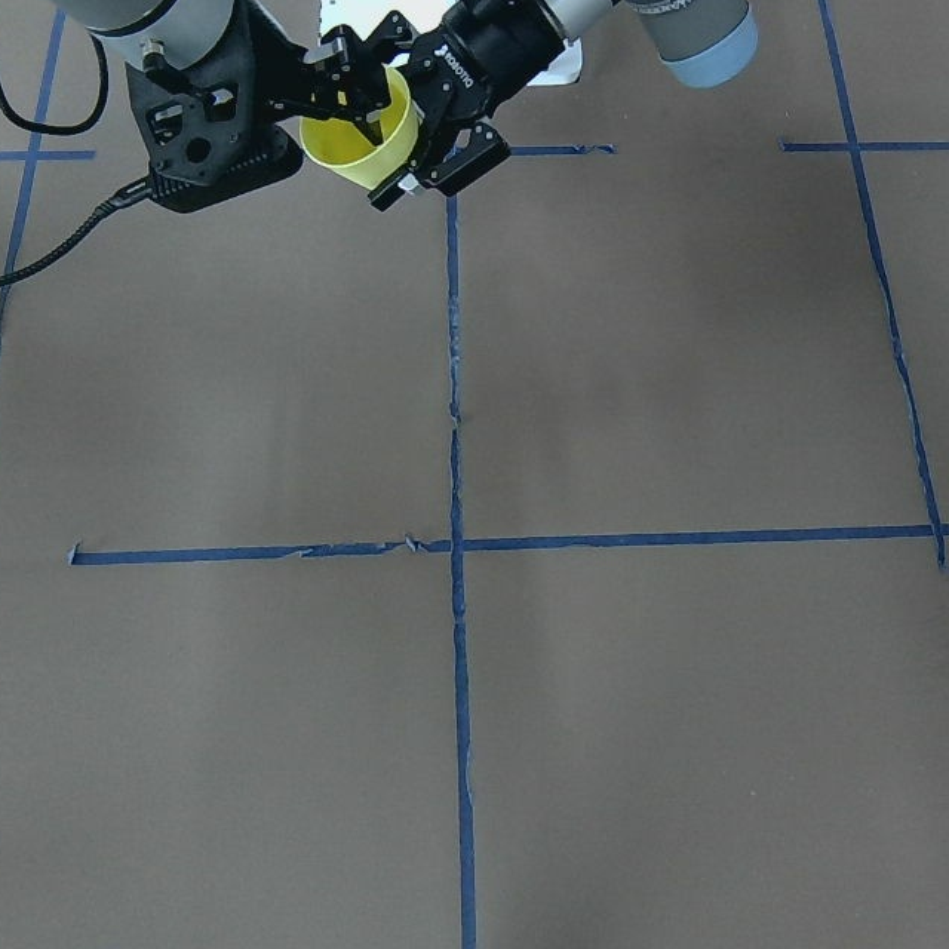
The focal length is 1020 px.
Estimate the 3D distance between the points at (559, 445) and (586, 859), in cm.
32.6
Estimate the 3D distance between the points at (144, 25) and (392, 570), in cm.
45.1
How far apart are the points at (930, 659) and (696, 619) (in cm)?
18.9
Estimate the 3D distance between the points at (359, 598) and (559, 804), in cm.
22.0
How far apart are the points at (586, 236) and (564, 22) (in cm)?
27.7
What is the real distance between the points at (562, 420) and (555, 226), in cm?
20.1
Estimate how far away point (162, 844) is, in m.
0.735
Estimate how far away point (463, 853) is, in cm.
74.2
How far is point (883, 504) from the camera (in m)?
0.869
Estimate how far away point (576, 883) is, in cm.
73.2
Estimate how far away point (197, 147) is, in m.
0.550
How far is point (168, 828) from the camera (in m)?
0.740
